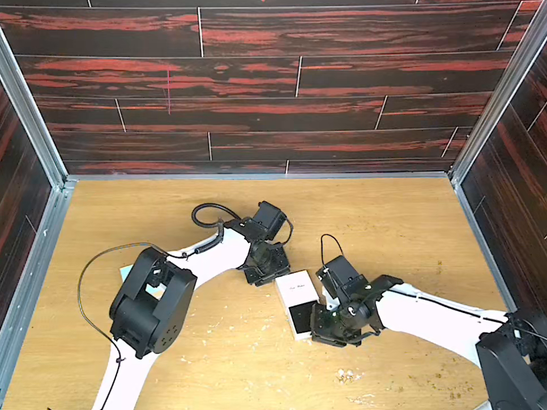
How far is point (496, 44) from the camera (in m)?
0.94
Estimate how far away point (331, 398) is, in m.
0.84
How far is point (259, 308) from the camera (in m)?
0.97
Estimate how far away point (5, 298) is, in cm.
101.0
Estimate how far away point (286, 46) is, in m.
0.93
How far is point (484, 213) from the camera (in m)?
1.13
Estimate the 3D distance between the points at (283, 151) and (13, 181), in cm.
70.6
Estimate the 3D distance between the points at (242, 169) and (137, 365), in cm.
76.7
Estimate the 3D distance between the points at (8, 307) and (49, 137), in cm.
46.0
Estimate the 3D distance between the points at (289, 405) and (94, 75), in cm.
85.9
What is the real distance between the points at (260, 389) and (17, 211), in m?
0.73
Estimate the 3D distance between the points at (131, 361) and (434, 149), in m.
1.00
